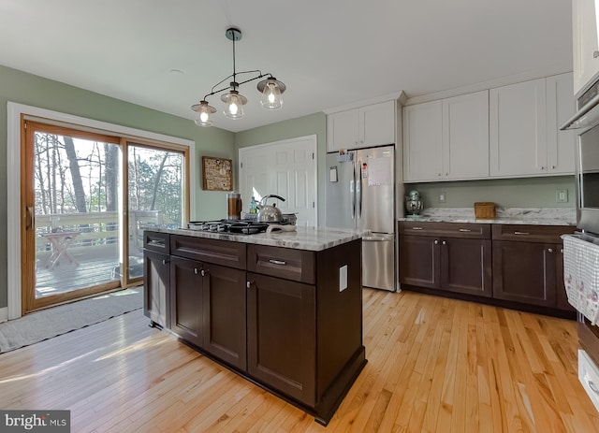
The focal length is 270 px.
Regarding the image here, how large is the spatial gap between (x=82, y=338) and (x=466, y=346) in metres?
3.05

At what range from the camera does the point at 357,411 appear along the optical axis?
1.40 metres

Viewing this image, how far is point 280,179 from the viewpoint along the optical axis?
438 centimetres

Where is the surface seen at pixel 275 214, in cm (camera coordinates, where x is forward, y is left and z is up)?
(203, 18, 1)

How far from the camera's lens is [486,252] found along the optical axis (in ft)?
9.12

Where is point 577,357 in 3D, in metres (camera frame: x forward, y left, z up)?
(1.82, -1.90, -0.97)

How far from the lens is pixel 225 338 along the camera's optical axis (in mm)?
1694

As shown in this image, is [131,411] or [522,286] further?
[522,286]

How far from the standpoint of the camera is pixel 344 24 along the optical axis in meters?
2.00

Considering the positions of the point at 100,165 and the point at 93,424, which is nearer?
the point at 93,424

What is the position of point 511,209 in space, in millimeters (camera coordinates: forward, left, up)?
(3080, -2456, 87)

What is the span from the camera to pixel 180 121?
402cm

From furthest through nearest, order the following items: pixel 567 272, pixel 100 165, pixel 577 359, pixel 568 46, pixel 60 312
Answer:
pixel 100 165 → pixel 60 312 → pixel 568 46 → pixel 577 359 → pixel 567 272

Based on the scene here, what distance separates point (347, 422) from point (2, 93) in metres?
3.96

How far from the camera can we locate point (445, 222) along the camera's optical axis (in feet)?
9.76

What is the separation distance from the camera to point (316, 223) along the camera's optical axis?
4074 mm

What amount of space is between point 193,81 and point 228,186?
2107 mm

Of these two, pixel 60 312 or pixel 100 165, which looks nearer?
pixel 60 312

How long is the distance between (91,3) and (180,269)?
1.89 m

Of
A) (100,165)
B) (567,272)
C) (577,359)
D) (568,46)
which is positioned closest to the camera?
(567,272)

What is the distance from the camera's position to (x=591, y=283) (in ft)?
3.35

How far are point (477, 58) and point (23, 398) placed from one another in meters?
4.17

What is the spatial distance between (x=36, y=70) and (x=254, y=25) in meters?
2.34
